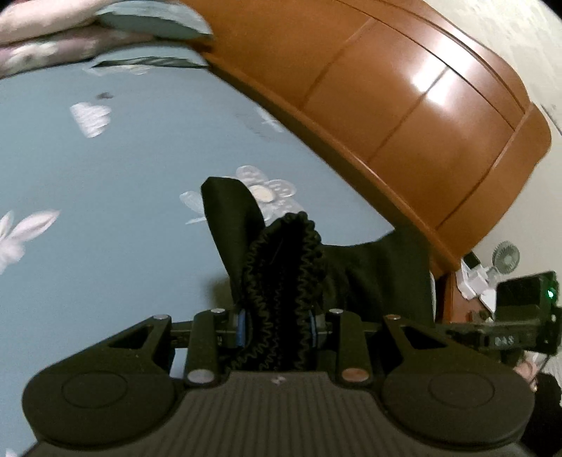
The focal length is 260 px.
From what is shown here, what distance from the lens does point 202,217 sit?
333 millimetres

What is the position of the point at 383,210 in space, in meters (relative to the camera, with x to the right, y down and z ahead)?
(0.284, -0.073, 0.669)

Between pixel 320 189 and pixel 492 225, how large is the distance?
487 mm

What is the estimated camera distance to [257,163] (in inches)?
19.70

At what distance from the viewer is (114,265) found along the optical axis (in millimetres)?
226

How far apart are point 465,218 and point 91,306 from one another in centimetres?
77.3

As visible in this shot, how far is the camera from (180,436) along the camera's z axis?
1.53 inches

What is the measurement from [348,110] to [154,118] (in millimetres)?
498

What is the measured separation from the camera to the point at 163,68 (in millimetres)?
636

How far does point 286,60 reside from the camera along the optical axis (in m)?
0.68

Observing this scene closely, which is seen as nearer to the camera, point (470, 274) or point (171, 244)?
point (171, 244)

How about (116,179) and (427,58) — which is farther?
(427,58)

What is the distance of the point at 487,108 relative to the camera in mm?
466

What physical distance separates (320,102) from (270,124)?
0.16 meters

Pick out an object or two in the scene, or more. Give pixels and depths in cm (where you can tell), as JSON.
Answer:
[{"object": "brown wooden headboard", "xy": [403, 105], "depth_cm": 57.0}, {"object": "small fan", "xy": [506, 260]}, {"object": "gathered elastic waistband", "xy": [281, 281]}, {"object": "black garment", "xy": [355, 270]}, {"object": "blue flowered bed sheet", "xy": [105, 210], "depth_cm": 25.6}, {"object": "blue pillow", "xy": [154, 21]}]

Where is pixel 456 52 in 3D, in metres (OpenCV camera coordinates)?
(0.499, -0.520, 0.464)

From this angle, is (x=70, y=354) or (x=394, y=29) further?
(x=394, y=29)

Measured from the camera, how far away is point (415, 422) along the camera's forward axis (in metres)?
0.04
